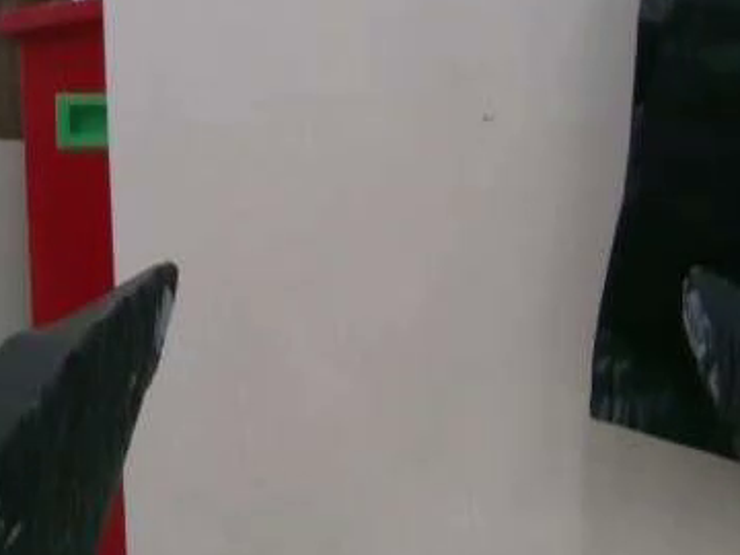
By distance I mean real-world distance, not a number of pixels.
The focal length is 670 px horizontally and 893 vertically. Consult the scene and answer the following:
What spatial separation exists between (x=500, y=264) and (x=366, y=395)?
0.116 m

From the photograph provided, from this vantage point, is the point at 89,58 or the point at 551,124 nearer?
the point at 551,124

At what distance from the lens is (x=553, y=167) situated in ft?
1.458

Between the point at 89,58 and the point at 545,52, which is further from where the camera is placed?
the point at 89,58

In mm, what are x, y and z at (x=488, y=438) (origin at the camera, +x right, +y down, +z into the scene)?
(83, 85, 466)

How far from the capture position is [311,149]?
46.3 cm

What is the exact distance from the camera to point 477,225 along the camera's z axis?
454 millimetres

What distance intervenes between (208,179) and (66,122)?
0.790 feet

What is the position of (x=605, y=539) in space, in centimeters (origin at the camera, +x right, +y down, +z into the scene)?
(16.4, 13.7, 46.1)

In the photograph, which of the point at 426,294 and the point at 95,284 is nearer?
the point at 426,294

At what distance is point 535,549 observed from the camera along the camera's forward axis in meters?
0.468

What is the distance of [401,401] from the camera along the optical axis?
1.547 feet

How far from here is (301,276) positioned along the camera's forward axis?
472 mm

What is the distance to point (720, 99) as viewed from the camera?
39.3 centimetres

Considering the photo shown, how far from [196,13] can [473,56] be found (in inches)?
7.56

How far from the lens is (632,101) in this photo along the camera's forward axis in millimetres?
432

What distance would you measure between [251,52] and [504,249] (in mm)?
201

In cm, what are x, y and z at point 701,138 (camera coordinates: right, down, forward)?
(20.0, -6.2, 40.0)

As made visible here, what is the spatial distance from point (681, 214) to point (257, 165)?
0.278 m

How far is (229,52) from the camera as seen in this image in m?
0.465

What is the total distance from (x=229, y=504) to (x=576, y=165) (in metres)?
0.306
